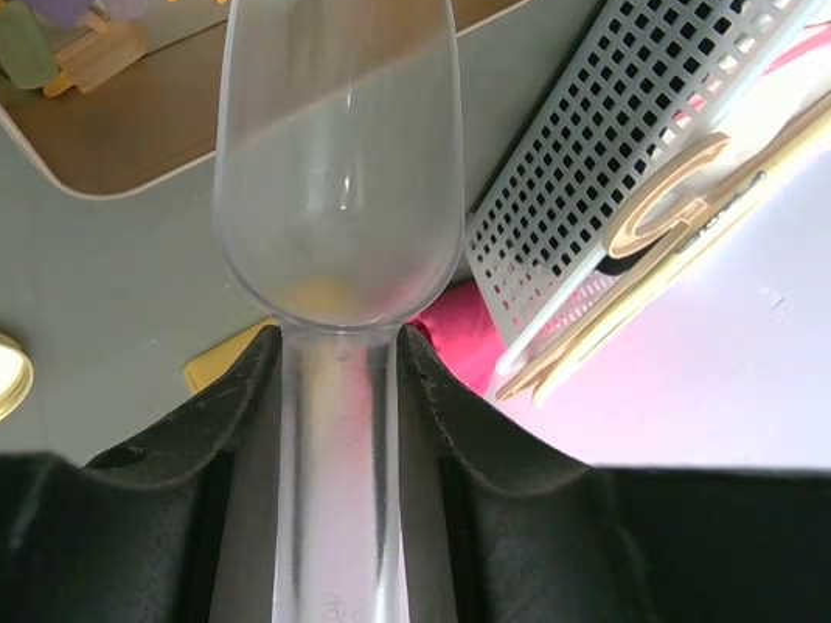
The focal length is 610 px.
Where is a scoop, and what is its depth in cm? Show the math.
Pixel: (336, 126)
Opposite edges: (229, 263), (455, 263)
Size in pixels = 455 - 229 = 226 px
Physical size ≈ 5.3 cm
Depth = focal length · physical size / size in pixels = 610 · 5.3 / 226 = 14.3 cm
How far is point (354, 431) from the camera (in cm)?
12.8
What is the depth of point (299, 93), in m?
0.14
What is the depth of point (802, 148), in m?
0.33
